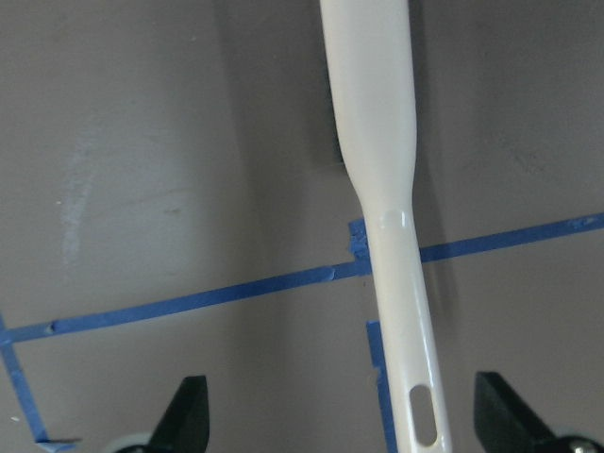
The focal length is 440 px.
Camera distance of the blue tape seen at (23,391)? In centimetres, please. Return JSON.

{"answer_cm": 29.6}

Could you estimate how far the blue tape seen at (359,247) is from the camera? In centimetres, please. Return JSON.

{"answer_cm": 27.2}

